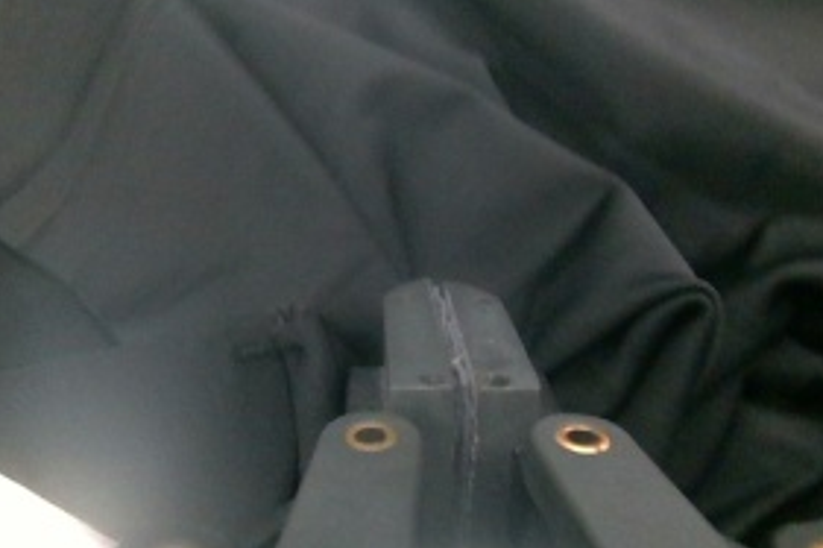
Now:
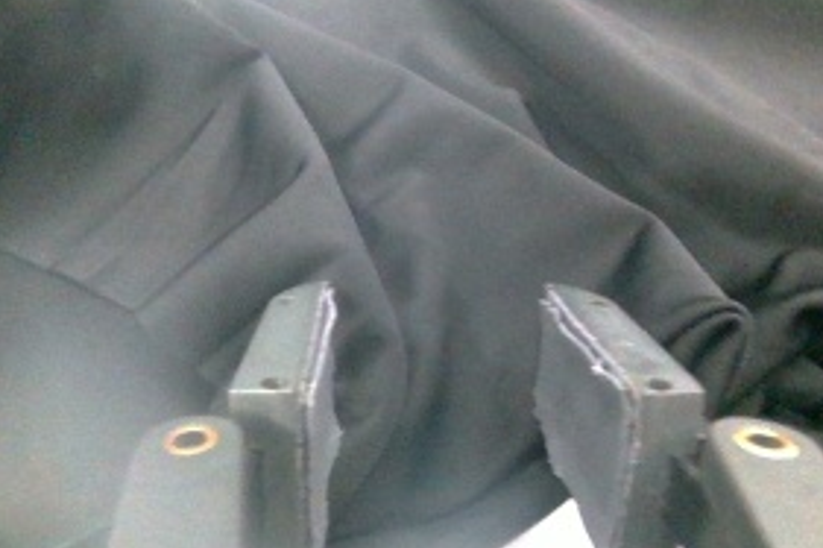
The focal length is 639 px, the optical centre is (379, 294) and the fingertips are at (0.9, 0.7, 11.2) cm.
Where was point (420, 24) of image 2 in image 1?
out of view
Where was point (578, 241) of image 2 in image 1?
[538, 209]
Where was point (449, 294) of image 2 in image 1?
[398, 264]
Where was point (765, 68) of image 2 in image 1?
[753, 20]
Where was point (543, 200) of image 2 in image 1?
[501, 168]
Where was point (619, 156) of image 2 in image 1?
[587, 119]
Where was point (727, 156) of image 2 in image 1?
[702, 118]
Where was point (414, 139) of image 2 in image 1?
[367, 111]
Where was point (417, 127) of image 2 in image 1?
[370, 98]
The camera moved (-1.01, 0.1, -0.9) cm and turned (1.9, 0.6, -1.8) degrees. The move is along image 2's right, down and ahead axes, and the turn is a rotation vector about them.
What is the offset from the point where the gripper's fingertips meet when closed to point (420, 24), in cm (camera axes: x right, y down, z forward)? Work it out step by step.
Match in image 1: out of view, so can't triangulate
Depth ≈ 17.4 cm
Right of the camera = (x - centre x) × depth / focal length = (420 - 379) × 17.4 / 639 = 1.1 cm
Down from the camera = (y - centre y) × depth / focal length = (24 - 294) × 17.4 / 639 = -7.4 cm
From the fingertips = (right, down, depth) - fingertips = (1.1, -7.4, 17.4) - (0.9, 0.7, 11.2) = (0.2, -8.1, 6.2) cm
Between the fingers? no
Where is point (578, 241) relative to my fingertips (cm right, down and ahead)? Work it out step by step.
Match in image 1: (538, 209)
Lens distortion: small
Corrected for the turn = (538, 209) rotated by (-1.9, -0.6, 1.8) degrees = (533, 236)
Parallax in x = 533 - 578 = -45 px
Pixels from centre = 533 - 379 = 154 px
Depth = (focal length × move right - pixels from centre × move ahead) / parallax = (639 × (-1.01) - 154 × (-0.9)) / (-45) = (-645.39 - (-138.6)) / (-45) = -506.79 / (-45) = 11.3 cm
Right of the camera = (x - centre x) × depth / focal length = (578 - 379) × 11.3 / 639 = 3.5 cm
Down from the camera = (y - centre y) × depth / focal length = (241 - 294) × 11.3 / 639 = -0.9 cm
From the fingertips = (right, down, depth) - fingertips = (3.5, -0.9, 11.3) - (0.9, 0.7, 11.2) = (2.6, -1.6, 0.1) cm
Between the fingers? maybe
